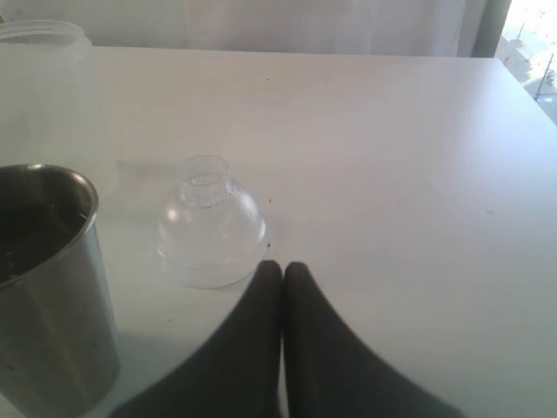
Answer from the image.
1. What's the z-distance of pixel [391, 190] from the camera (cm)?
approx. 42.3 cm
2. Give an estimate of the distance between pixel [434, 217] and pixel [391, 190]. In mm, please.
approx. 51 mm
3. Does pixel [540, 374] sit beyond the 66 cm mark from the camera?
no
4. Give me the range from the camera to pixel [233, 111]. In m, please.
approx. 0.563 m
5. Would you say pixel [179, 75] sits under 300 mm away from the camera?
no
